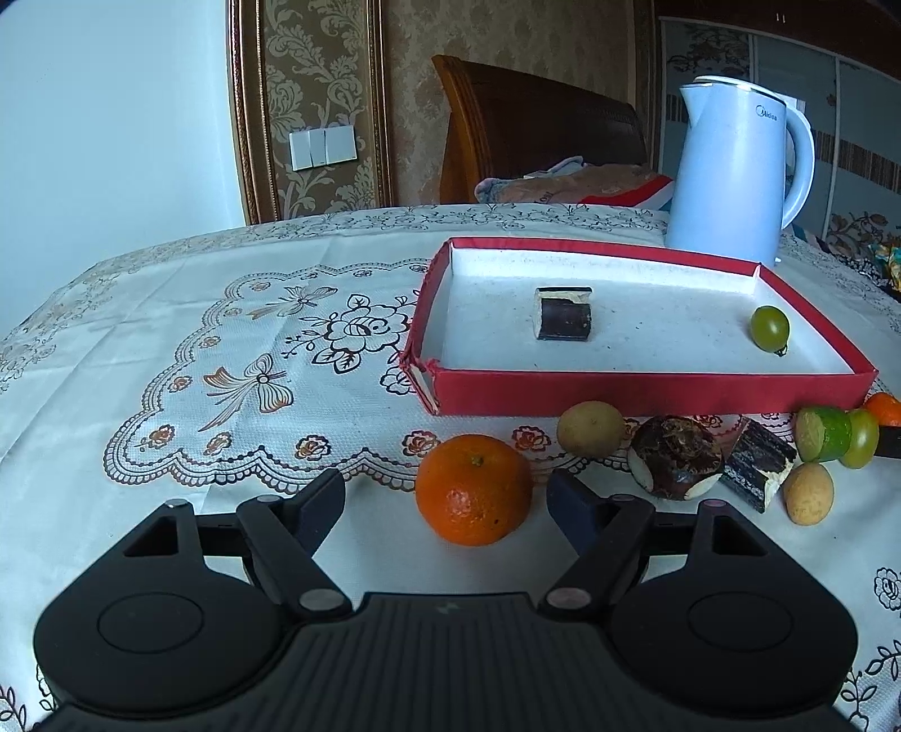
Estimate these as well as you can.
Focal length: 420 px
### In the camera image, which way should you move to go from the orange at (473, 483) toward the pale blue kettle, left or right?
right

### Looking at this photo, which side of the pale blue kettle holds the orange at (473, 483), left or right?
left

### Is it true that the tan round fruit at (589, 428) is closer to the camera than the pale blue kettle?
yes

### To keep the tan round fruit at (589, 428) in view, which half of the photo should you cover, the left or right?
left

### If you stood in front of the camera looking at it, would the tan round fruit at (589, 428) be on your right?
no

